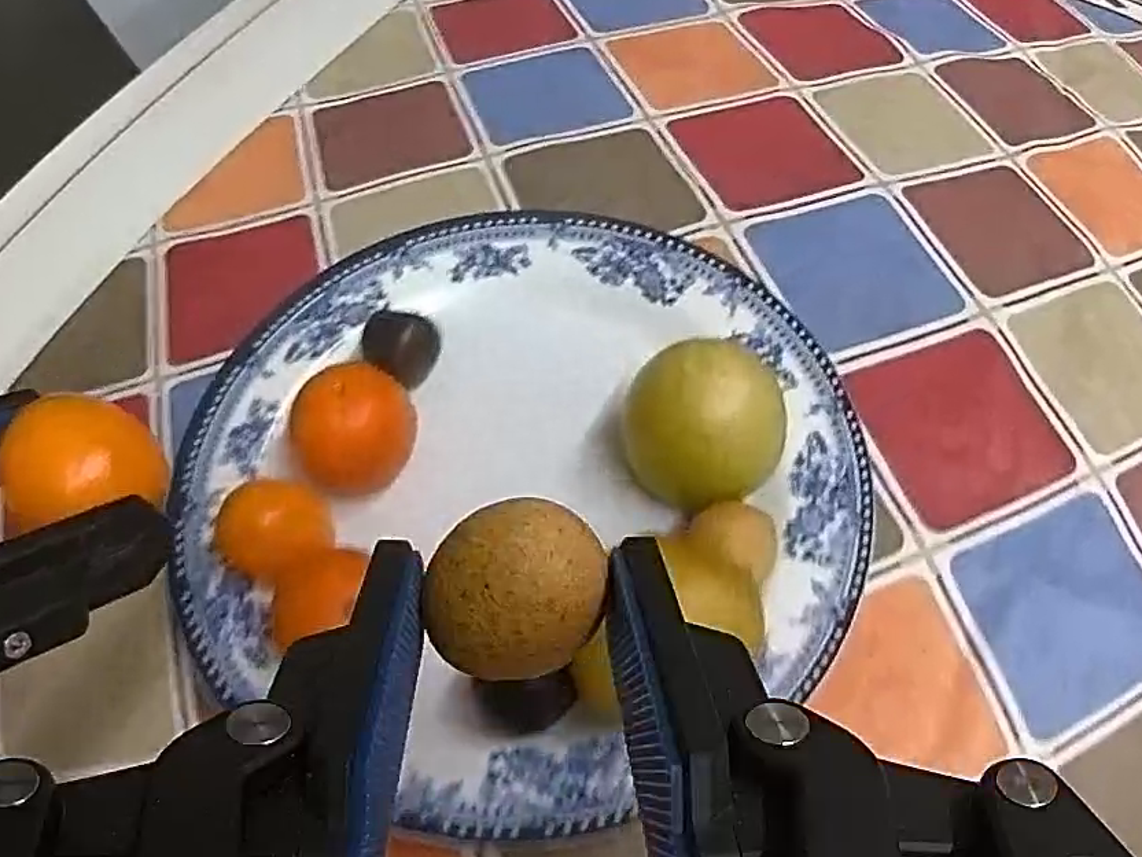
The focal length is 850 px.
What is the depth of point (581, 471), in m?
0.264
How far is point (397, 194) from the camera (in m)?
0.362
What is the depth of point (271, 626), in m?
0.219
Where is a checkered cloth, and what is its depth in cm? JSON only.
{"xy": [1049, 243], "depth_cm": 30.6}
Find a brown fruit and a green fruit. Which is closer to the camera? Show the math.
Brown fruit: at (515, 587), depth ≈ 11.0 cm
Green fruit: at (704, 422), depth ≈ 22.8 cm
Depths: 11.0 < 22.8
Answer: brown fruit
